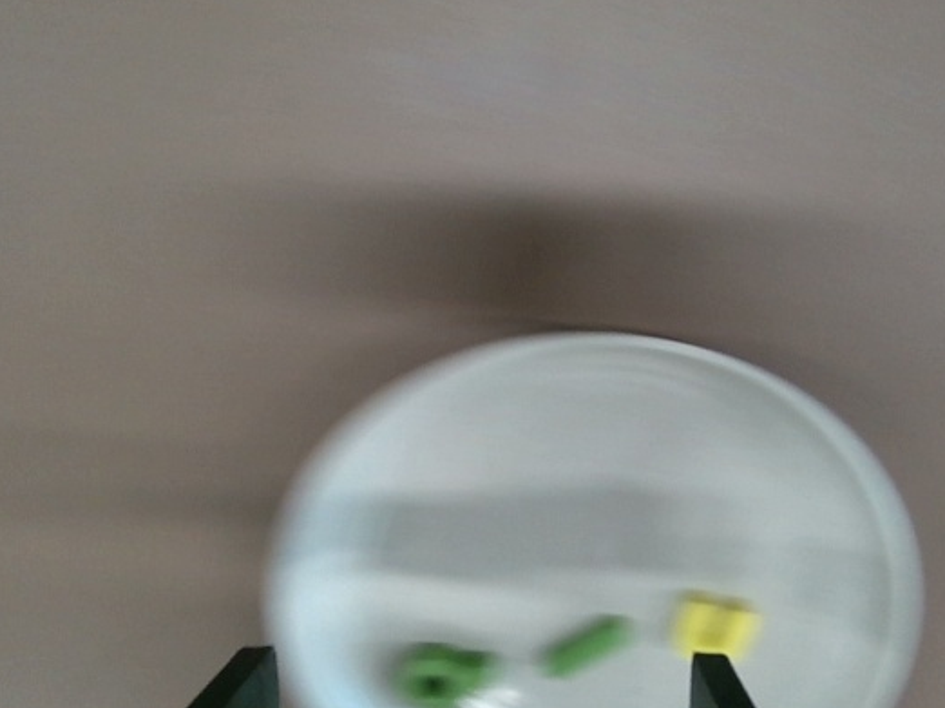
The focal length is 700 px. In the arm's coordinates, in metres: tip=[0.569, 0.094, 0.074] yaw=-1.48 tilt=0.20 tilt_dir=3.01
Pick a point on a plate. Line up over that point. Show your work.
Plate: pixel (587, 401)
Going straight down, the gripper lands at: (511, 524)
Gap right in the picture ≈ 0.024 m
Gap up in the picture ≈ 0.043 m
Picture right, in the arm's axes = (cos(yaw), sin(yaw)) = (cos(-1.48), sin(-1.48)) = (0.091, -0.996)
Picture up, in the arm's axes = (-sin(yaw), cos(yaw)) = (0.996, 0.091)
Move = gap right * picture right + gap up * picture up = 0.024 * (0.091, -0.996) + 0.043 * (0.996, 0.091) = (0.045, -0.020) m
Goal = tip + move = (0.569, 0.094) + (0.045, -0.020) = (0.614, 0.074) m
Length of the move = sqrt(0.045^2 + (-0.020)^2) = 0.049 m
Lined up to begin with (within 0.02 m)? 0.049 >= 0.02, so no
